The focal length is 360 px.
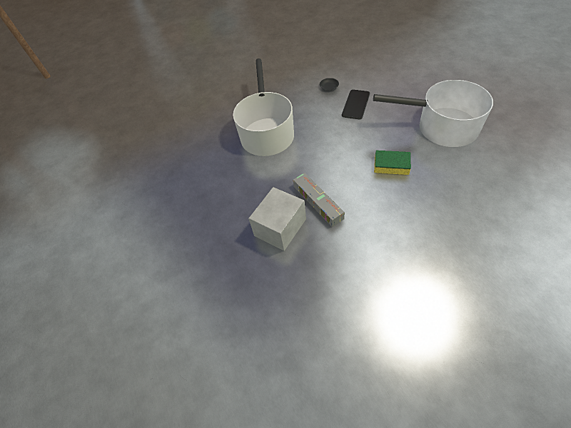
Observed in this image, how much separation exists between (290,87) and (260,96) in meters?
0.228

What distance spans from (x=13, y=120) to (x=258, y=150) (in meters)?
1.099

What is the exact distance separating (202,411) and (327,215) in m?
0.580

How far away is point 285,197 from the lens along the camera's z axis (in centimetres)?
101.1

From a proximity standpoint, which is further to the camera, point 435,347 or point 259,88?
point 259,88

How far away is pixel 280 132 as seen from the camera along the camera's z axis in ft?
3.858

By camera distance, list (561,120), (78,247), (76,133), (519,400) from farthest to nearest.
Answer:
(76,133) > (561,120) > (78,247) > (519,400)

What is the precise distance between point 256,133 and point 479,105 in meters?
0.746

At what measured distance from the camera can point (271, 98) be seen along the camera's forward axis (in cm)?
127.5

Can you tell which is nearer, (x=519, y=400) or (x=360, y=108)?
(x=519, y=400)

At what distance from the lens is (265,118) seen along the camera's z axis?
134.8 cm

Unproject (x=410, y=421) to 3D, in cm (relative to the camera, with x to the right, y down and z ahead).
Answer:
(26.2, 43.4, 75.6)

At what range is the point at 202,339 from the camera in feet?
2.948

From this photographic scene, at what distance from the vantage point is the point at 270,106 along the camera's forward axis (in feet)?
4.284

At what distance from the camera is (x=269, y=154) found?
1238 millimetres

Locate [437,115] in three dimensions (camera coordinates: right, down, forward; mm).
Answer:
(471, -305, 1120)

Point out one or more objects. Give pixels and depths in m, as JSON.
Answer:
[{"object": "box", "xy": [278, 218], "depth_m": 0.972}, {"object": "phone", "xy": [355, 104], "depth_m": 1.338}, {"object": "pot", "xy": [452, 105], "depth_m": 1.272}]

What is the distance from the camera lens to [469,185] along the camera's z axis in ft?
3.562
